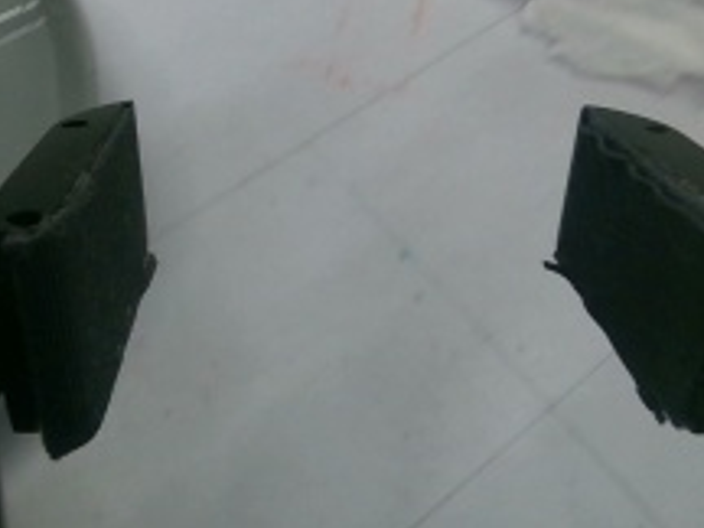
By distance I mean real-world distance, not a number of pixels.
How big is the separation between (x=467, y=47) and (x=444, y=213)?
0.058m

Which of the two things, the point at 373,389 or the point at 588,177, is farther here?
the point at 373,389

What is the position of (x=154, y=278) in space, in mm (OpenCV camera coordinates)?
(-50, 4, 177)

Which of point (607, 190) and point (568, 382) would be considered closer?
point (607, 190)

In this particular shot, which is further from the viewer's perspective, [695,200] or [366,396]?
[366,396]

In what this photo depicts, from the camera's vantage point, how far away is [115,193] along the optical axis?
0.312 ft

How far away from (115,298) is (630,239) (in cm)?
6.9

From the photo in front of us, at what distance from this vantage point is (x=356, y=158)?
0.194 metres

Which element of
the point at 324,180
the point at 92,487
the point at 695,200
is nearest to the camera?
the point at 695,200

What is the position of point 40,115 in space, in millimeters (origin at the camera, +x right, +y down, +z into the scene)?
(-89, -42, 196)

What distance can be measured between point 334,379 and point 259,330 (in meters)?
0.022

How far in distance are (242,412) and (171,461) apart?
19mm

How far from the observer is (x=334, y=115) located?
7.88 inches

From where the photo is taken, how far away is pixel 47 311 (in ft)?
0.250

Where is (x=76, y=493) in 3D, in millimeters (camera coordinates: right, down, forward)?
(-61, 50, 155)

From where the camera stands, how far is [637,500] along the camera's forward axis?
15.9 cm

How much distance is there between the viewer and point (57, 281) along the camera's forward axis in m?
0.076

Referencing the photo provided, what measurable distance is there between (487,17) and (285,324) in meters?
0.117

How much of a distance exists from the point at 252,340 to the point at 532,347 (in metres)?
0.067

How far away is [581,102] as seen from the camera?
20.5 centimetres

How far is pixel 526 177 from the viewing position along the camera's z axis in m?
0.194

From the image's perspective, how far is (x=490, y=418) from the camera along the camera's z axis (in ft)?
0.543

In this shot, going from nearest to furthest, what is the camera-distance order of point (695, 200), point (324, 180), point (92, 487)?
point (695, 200) → point (92, 487) → point (324, 180)
